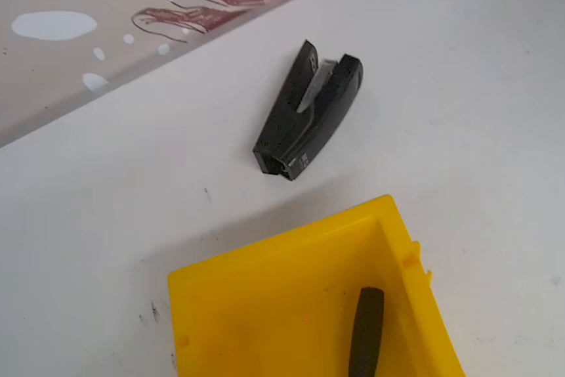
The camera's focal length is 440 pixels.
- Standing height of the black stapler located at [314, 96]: 2.9 cm.
